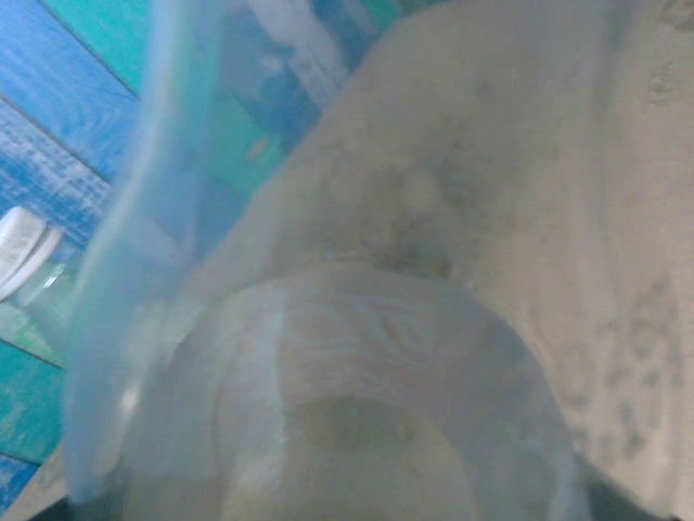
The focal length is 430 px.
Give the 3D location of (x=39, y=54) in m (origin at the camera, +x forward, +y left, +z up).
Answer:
(0.415, 0.306, 0.204)

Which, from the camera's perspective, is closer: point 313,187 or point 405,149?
point 405,149

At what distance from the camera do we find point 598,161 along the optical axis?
0.937 feet

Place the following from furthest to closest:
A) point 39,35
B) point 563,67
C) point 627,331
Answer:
1. point 39,35
2. point 563,67
3. point 627,331

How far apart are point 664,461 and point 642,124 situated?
0.716ft

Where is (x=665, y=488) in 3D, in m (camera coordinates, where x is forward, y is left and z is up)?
(0.169, -0.128, -0.092)

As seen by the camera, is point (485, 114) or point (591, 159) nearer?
point (591, 159)

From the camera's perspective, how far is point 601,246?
24.7cm

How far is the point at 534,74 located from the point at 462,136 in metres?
0.087

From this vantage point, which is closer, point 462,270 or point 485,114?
point 462,270

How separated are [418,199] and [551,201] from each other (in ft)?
0.369

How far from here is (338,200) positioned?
438mm

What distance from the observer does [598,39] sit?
365 mm

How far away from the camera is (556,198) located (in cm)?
28.7

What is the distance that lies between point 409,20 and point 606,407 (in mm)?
620

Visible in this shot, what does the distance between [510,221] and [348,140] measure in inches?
10.44

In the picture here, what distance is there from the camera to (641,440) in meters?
0.183

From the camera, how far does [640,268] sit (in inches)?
8.93

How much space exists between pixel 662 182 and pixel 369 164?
0.262m

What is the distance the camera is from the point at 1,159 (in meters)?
0.406

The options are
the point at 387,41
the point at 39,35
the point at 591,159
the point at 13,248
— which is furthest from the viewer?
the point at 387,41

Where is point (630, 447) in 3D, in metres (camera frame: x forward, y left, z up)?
(0.183, -0.123, -0.082)

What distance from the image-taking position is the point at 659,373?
19.3 cm
